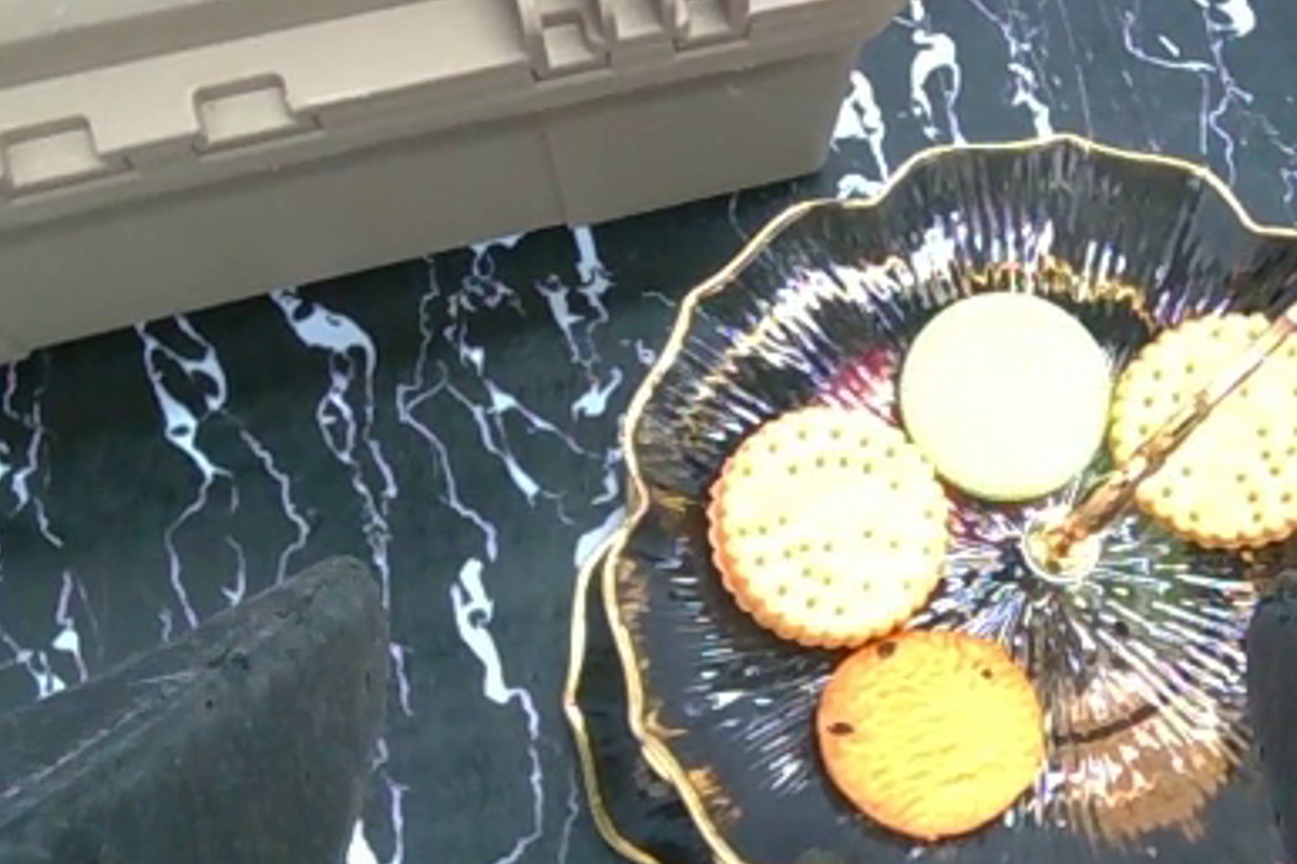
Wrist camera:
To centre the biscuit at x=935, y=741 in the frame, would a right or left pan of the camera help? Right.
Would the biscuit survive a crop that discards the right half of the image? No.
